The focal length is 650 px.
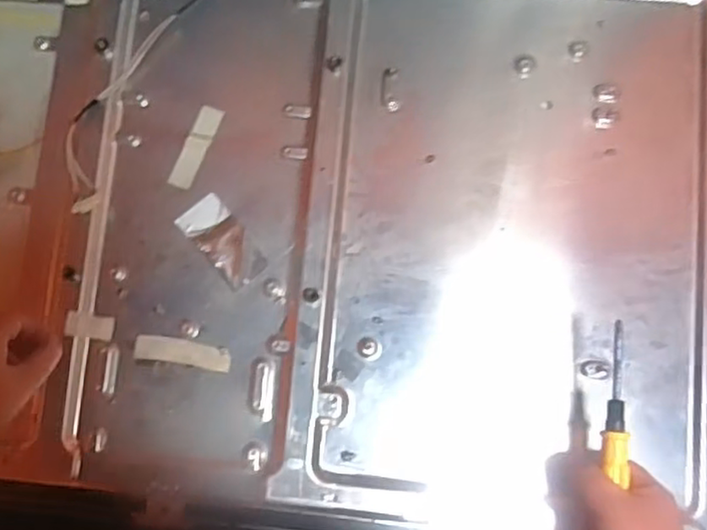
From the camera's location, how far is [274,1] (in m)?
0.569

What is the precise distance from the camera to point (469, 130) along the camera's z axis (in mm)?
562

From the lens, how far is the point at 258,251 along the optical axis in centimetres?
53.2

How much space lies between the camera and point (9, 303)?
1.635ft

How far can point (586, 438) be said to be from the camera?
0.510 metres

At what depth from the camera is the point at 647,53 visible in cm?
58.3

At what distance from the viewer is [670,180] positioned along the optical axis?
1.841 ft

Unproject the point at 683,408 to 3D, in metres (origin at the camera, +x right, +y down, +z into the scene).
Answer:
(0.248, 0.112, 0.527)

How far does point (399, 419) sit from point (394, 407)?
0.033 feet

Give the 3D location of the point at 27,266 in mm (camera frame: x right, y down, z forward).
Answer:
(-266, 1, 506)

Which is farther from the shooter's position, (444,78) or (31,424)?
(444,78)

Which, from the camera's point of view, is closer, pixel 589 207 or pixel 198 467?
pixel 198 467

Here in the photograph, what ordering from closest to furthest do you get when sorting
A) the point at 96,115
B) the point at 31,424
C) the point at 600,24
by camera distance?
1. the point at 31,424
2. the point at 96,115
3. the point at 600,24

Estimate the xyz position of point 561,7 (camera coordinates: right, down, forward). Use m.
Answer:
(0.165, -0.207, 0.587)

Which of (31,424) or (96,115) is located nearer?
(31,424)

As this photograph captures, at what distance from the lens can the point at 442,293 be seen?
53.6 centimetres

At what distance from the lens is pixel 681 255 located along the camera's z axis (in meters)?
0.546

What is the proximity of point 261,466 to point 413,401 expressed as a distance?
0.429 feet

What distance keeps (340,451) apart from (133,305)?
0.668ft

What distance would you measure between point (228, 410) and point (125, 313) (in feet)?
0.378

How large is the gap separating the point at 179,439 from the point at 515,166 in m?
0.350

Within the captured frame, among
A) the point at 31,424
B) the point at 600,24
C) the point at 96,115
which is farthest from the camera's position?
the point at 600,24

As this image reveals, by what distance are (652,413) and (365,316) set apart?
231 mm
